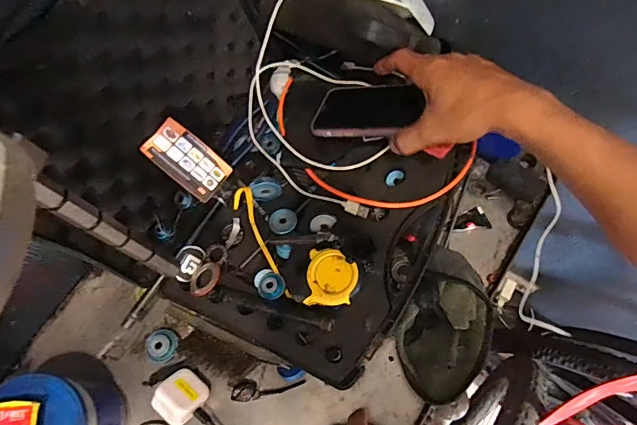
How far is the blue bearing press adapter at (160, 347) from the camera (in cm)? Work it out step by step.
Opposite edges: (144, 345), (179, 345)
Physical size ~ 4.0 cm
Apparent size = 179 - 144 = 35 px
Focal length ~ 430 px
Depth = focal length * physical size / apparent size = 430 * 4.0 / 35 = 49.1 cm
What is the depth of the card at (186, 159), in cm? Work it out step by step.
Opposite edges: (152, 134), (220, 190)
Physical size ~ 9.7 cm
Apparent size = sqrt((220 - 152)**2 + (190 - 134)**2) = 88 px
Depth = focal length * physical size / apparent size = 430 * 9.7 / 88 = 47.4 cm
